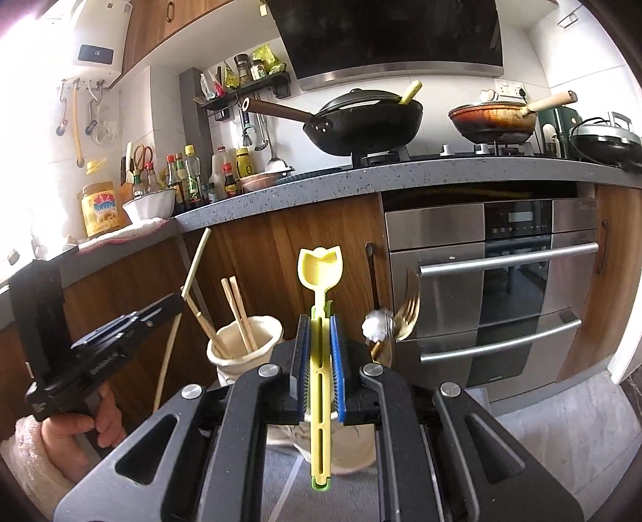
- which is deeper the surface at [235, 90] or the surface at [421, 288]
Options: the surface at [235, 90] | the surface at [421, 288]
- the surface at [235, 90]
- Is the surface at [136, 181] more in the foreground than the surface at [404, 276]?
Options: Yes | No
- No
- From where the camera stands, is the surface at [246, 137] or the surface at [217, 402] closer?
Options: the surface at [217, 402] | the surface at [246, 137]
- the surface at [217, 402]
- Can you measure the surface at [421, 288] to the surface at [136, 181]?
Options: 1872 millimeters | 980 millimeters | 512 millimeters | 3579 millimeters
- 980 millimeters
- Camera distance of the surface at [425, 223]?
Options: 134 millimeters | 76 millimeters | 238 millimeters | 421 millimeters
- 421 millimeters
